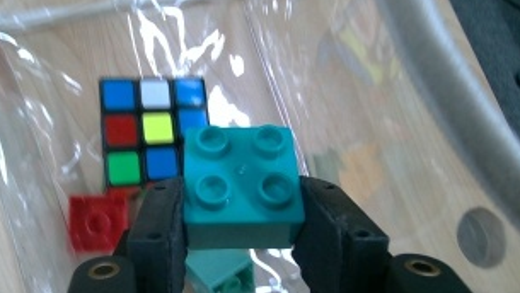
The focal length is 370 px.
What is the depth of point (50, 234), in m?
0.22
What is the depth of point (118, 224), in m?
0.21
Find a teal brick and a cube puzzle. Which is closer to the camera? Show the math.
Teal brick: at (242, 193), depth ≈ 9.7 cm
Cube puzzle: at (152, 108), depth ≈ 18.8 cm
Depths: 9.7 < 18.8
Answer: teal brick
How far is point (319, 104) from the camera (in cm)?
28.4
